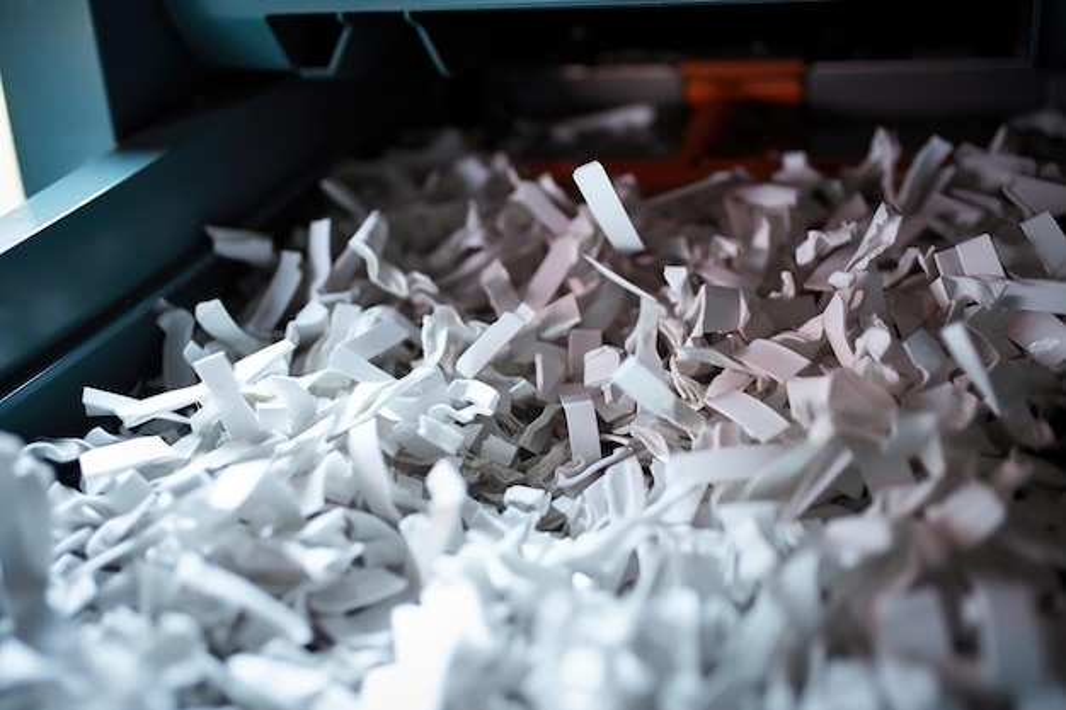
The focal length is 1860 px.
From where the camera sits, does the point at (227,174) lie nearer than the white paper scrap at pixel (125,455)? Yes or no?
no
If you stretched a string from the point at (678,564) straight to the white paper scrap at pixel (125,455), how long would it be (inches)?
approximately 7.4 inches
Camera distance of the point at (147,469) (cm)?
approximately 61.7 centimeters
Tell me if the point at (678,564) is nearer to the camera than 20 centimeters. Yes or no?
no
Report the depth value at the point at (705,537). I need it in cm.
approximately 56.9 centimeters
